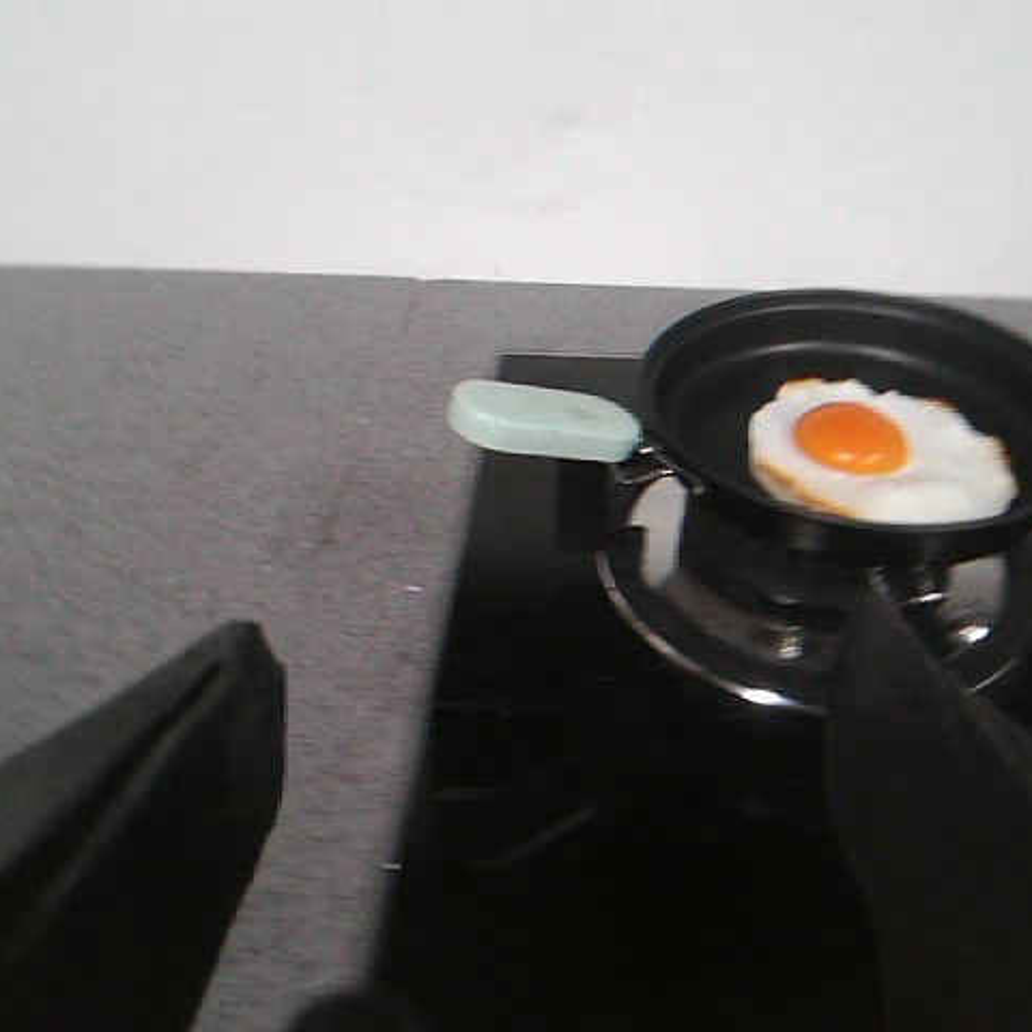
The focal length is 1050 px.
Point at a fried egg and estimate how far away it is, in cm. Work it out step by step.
Position in the image: (846, 450)
Edges: (748, 427), (1015, 483)
Span in pixels = sqrt((1015 - 748)**2 + (483 - 427)**2) = 273 px
Physical span ~ 9.5 cm
Distance from the camera = focal length * physical span / span in pixels = 1050 * 9.5 / 273 = 36.5 cm
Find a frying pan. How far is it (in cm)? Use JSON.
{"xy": [717, 366], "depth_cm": 44.2}
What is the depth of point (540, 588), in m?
0.425
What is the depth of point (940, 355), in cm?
44.2
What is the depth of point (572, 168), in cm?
62.5
